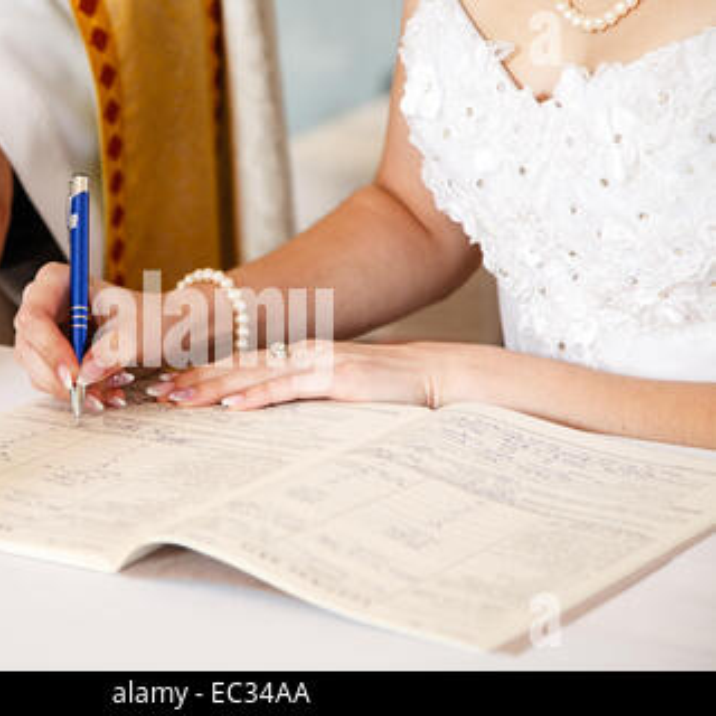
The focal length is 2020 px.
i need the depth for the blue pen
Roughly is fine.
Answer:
Around 1.07 metres
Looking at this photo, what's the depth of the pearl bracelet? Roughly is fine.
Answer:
Around 1.21 metres
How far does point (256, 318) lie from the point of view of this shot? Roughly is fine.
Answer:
Around 1.22 metres
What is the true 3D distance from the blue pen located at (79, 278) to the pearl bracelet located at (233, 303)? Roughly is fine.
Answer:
Around 0.16 metres
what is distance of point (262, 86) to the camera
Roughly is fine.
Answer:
Around 1.55 metres
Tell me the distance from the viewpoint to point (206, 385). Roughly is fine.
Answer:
Around 1.08 metres
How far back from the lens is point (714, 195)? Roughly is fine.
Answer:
Around 1.15 metres
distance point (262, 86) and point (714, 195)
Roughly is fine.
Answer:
Around 0.49 metres
